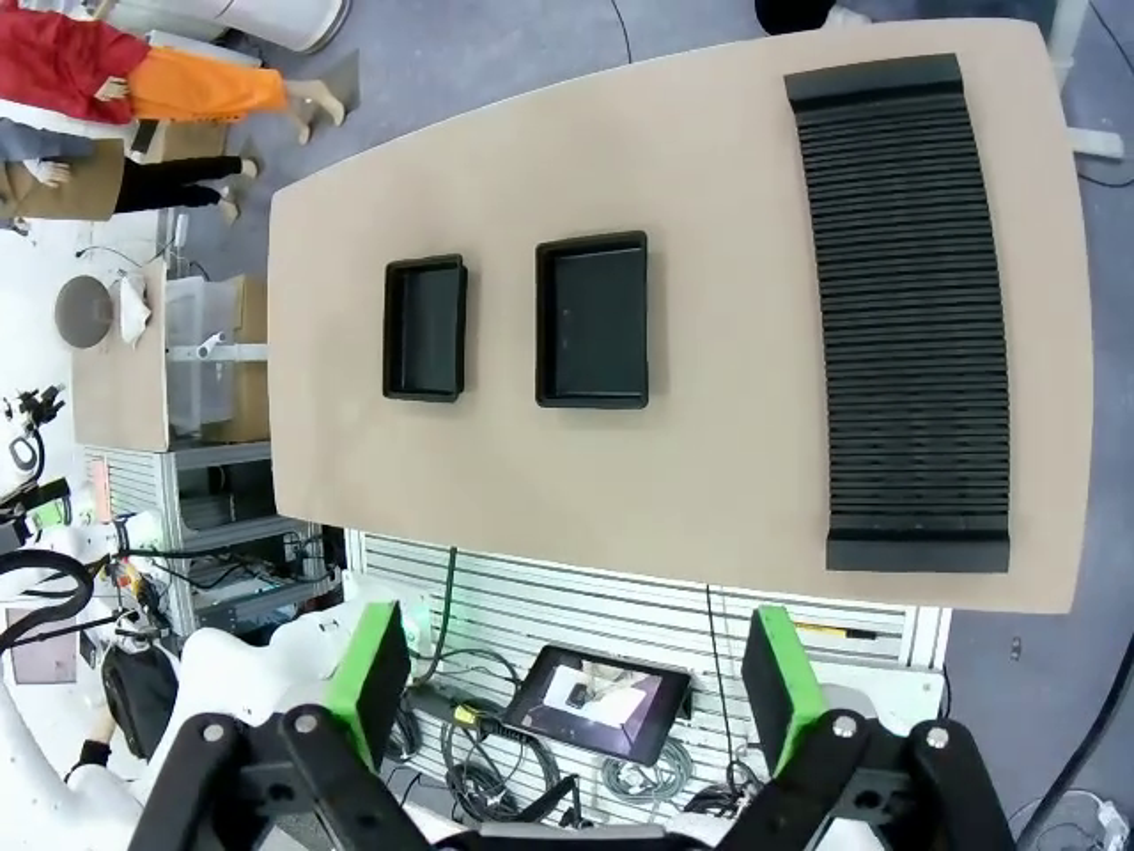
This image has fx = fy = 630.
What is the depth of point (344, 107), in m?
2.137
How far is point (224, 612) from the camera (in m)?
1.868
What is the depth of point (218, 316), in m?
1.934
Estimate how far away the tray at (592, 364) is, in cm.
72.9
